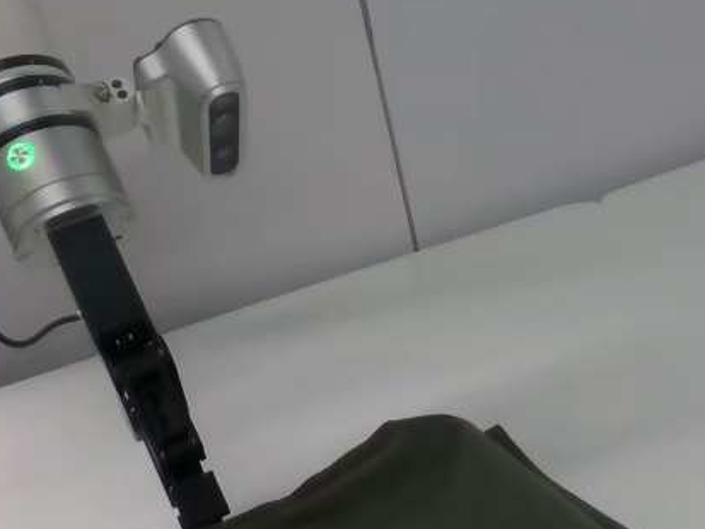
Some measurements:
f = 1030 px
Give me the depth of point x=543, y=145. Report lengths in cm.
90.1 cm
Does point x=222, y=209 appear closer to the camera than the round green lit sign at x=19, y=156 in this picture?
no
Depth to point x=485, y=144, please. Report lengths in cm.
88.7 cm
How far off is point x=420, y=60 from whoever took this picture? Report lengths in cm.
85.4 cm
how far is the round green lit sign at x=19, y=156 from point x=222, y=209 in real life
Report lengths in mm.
420 mm
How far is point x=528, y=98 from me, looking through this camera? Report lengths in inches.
34.9 in
